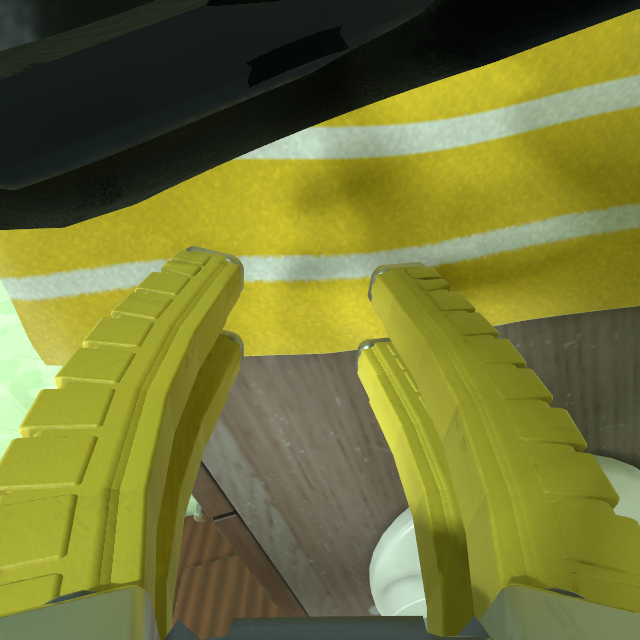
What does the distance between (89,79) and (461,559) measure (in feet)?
0.342

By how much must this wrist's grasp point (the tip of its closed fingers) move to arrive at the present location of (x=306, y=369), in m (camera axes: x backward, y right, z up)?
(-0.071, -0.001, -0.025)

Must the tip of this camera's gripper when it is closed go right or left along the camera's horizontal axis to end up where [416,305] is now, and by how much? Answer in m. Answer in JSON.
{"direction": "right", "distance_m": 0.032}

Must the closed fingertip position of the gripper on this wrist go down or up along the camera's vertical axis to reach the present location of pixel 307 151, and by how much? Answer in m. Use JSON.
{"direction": "up", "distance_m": 0.065}

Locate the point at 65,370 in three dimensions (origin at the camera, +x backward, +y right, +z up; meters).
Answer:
(-0.083, -0.049, -0.010)

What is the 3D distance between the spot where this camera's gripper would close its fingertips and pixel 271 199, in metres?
0.058

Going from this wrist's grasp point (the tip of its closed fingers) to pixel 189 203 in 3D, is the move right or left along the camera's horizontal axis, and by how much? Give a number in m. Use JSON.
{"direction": "left", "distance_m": 0.047}

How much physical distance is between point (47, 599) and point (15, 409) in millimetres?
1427

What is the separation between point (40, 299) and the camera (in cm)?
19.0

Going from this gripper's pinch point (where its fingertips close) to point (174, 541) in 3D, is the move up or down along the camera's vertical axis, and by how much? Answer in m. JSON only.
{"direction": "down", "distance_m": 0.047}

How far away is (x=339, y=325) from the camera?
0.203 m

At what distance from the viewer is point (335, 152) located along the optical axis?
16.6cm

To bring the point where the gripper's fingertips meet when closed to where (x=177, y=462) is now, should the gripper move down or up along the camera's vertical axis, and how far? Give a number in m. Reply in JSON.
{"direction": "down", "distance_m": 0.034}

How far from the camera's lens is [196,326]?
0.102 m

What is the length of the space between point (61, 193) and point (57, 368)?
1.324 m

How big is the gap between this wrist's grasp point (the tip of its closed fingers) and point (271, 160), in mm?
67

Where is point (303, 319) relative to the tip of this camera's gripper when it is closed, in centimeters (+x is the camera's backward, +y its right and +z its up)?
(-5.4, -0.2, 0.1)

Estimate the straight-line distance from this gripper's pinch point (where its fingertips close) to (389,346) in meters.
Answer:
0.032

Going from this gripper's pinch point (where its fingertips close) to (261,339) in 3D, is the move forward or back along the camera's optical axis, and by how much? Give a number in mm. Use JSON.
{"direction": "forward", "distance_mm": 58}

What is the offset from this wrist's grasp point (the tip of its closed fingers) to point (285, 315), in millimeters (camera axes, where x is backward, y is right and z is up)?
(-53, -10, 3)
